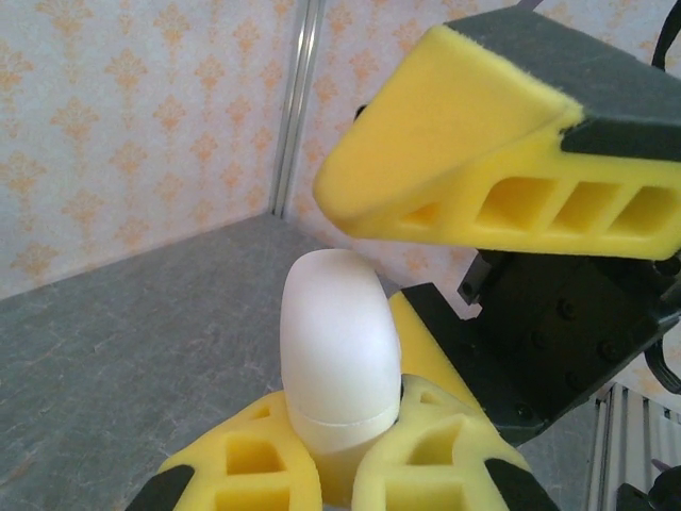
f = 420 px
[request] What's the physical length of the white case in cm? Round it. Number only.
[reply] 4
[request] will need to grip the white case, how wide is it
[cm] Round it. Number only.
[reply] 2
